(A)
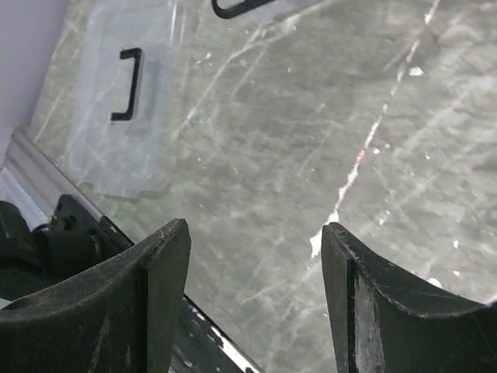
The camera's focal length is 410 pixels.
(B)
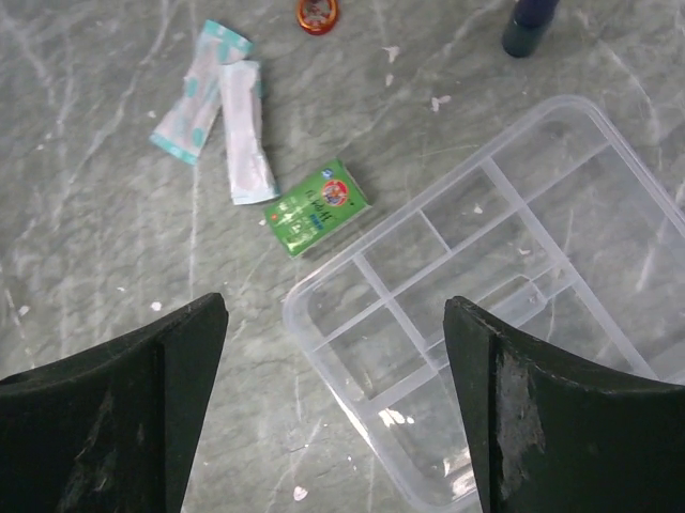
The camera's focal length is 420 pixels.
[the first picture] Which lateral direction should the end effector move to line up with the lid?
left
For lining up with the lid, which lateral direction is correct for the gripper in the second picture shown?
right
